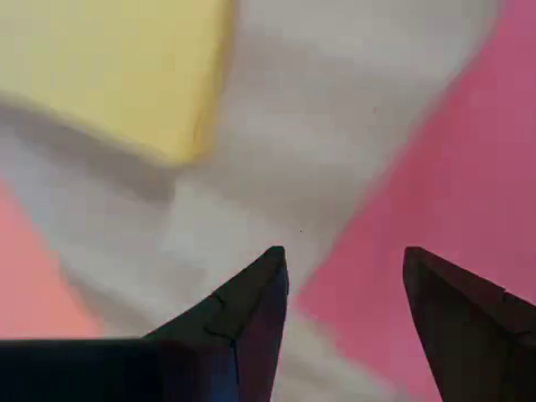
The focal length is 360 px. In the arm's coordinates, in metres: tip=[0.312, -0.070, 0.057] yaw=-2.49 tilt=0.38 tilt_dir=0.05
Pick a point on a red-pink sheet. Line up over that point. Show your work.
Red-pink sheet: pixel (527, 189)
Spot straight below the gripper: (381, 225)
Error right in the image ≈ 0.058 m
Error up in the image ≈ 0.019 m
Image right, in the arm's axes = (cos(yaw), sin(yaw)) = (cos(-2.49), sin(-2.49)) = (-0.795, -0.606)
Image up, in the arm's axes = (-sin(yaw), cos(yaw)) = (0.606, -0.795)
Move = error right × image right + error up × image up = 0.058 × (-0.795, -0.606) + 0.019 × (0.606, -0.795) = (-0.035, -0.050) m
Target = tip + move = (0.312, -0.070) + (-0.035, -0.050) = (0.277, -0.120) m
Length of the move = √((-0.035)² + (-0.050)²) = 0.061 m
Already lined up (within 0.02 m)? 0.061 ≥ 0.02, so no
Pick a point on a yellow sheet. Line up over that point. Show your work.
Yellow sheet: pixel (108, 61)
Spot straight below the gripper: (381, 225)
Error right in the image ≈ -0.144 m
Error up in the image ≈ 0.081 m
Image right, in the arm's axes = (cos(yaw), sin(yaw)) = (cos(-2.49), sin(-2.49)) = (-0.795, -0.606)
Image up, in the arm's axes = (-sin(yaw), cos(yaw)) = (0.606, -0.795)
Move = error right × image right + error up × image up = -0.144 × (-0.795, -0.606) + 0.081 × (0.606, -0.795) = (0.164, 0.023) m
Target = tip + move = (0.312, -0.070) + (0.164, 0.023) = (0.476, -0.047) m
Length of the move = √(0.164² + 0.023²) = 0.166 m
Already lined up (within 0.02 m)? 0.166 ≥ 0.02, so no
